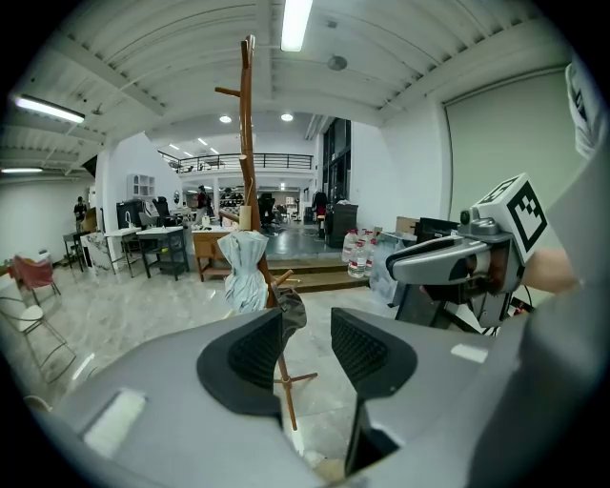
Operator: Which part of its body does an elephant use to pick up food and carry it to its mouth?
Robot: Its trunk
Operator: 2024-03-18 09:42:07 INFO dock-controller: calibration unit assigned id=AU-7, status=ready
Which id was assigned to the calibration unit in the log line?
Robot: The calibration unit was assigned the id AU-7.
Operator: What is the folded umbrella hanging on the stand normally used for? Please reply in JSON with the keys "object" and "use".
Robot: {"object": "umbrella", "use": "keeping off rain or sun"}
Operator: is the spot at pixel column 293, row 313 further away than 0.22 metres from cam
Write 1 for yes and 0 for no.
Robot: 1
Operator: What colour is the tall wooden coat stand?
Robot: The coat stand is brown.
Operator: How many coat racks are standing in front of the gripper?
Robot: Just one
Operator: Ranking the spot at pixel column 275, row 243 and the umbrella at column 245, row 270 by distance from the camera, which comes out farther?
Robot: The spot at pixel column 275, row 243 is further away.
